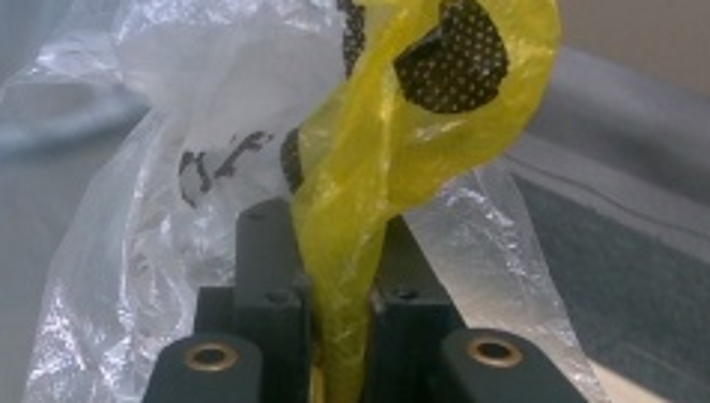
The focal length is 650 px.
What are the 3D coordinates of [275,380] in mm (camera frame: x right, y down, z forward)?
(-9, 21, 76)

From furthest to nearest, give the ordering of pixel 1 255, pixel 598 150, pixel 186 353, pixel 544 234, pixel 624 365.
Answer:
1. pixel 598 150
2. pixel 544 234
3. pixel 624 365
4. pixel 1 255
5. pixel 186 353

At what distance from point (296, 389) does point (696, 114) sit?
2.139 m

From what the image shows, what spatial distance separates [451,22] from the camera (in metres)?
0.083

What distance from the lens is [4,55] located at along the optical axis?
1.132ft

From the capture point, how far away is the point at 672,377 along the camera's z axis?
1294 millimetres

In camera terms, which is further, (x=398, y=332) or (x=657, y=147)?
(x=657, y=147)

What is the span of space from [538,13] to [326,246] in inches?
1.52

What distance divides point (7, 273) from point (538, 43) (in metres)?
0.165

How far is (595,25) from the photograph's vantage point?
1477 mm

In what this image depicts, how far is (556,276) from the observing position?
1.441 metres

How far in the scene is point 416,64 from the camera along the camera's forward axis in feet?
0.277

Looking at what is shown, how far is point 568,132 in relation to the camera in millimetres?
1838

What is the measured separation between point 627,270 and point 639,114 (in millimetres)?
640

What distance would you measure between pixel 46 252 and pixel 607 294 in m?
1.386

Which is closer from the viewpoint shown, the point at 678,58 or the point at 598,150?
the point at 678,58

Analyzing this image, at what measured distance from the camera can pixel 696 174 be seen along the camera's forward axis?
176.8 centimetres

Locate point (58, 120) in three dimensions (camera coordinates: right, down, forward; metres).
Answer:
(-0.085, -0.023, 0.175)

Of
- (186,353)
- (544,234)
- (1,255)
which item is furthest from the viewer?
(544,234)

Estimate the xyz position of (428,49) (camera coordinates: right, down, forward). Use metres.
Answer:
(0.009, -0.019, 0.084)

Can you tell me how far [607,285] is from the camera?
1441 mm

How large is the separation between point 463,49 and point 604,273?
1.479 metres

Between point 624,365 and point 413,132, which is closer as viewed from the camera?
point 413,132
